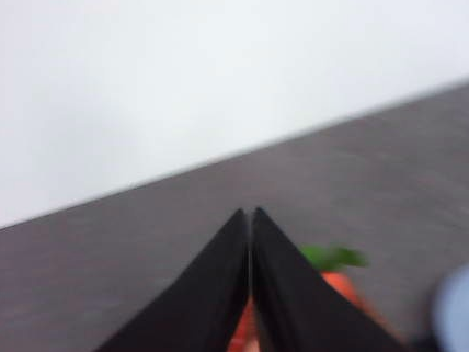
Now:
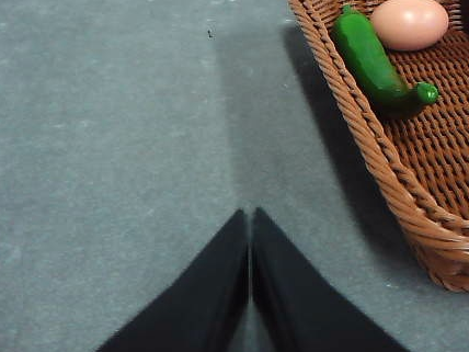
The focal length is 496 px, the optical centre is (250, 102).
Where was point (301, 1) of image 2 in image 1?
out of view
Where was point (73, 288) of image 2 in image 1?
out of view
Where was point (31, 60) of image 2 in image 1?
out of view
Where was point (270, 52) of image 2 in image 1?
out of view
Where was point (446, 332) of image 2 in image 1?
out of view
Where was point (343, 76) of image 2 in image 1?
out of view
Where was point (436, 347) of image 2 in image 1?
out of view
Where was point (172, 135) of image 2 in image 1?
out of view
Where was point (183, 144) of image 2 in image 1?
out of view
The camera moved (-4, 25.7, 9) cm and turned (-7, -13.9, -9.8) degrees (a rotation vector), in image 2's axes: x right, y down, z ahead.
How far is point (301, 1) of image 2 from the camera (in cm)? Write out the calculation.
Match in image 1: out of view, so can't triangulate
Depth ≈ 37.4 cm
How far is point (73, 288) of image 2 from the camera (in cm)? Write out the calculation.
Match in image 1: out of view, so can't triangulate
Depth ≈ 25.1 cm
